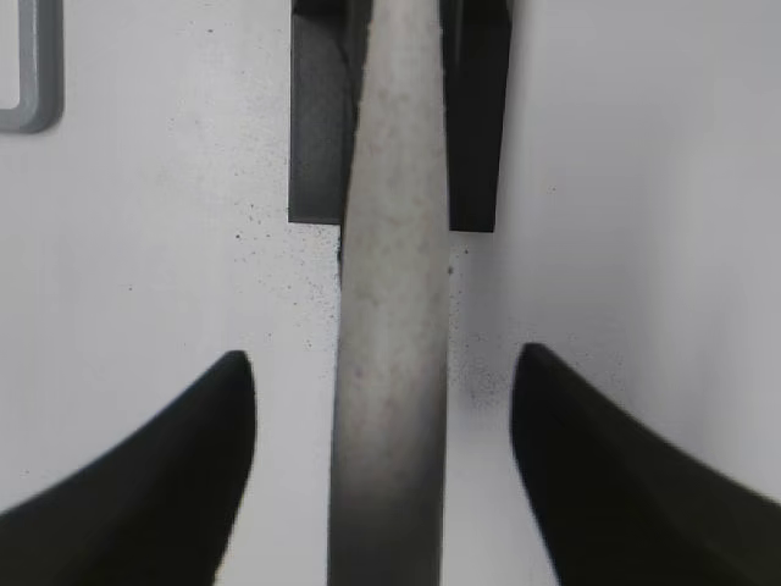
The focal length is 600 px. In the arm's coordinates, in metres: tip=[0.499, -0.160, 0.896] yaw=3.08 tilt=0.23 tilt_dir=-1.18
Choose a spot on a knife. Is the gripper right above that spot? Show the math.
Knife: at (391, 307)
Going straight down, the gripper lands at: (387, 396)
Error right in the image ≈ 0.003 m
Error up in the image ≈ 0.026 m
Image right, in the arm's axes = (cos(yaw), sin(yaw)) = (cos(3.08), sin(3.08)) = (-0.998, 0.062)
Image up, in the arm's axes = (-sin(yaw), cos(yaw)) = (-0.062, -0.998)
Move = error right × image right + error up × image up = 0.003 × (-0.998, 0.062) + 0.026 × (-0.062, -0.998) = (-0.005, -0.026) m
New position = tip + move = (0.499, -0.160) + (-0.005, -0.026) = (0.494, -0.186) m
Distance to move = √((-0.005)² + (-0.026)²) = 0.026 m
Lined up (within 0.02 m)? 0.026 ≥ 0.02, so no
